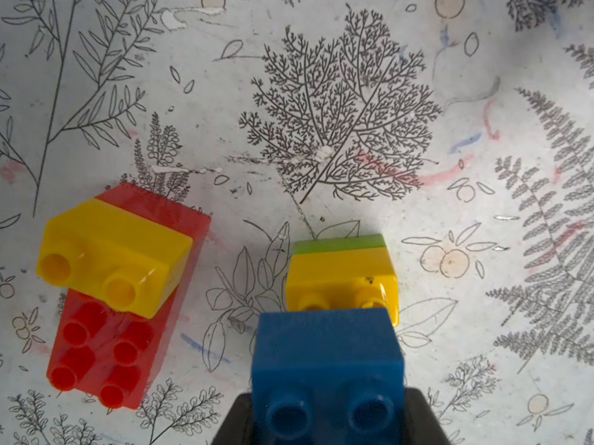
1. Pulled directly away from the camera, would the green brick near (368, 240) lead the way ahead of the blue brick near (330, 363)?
yes
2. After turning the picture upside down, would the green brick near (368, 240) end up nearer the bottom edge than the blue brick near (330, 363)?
yes
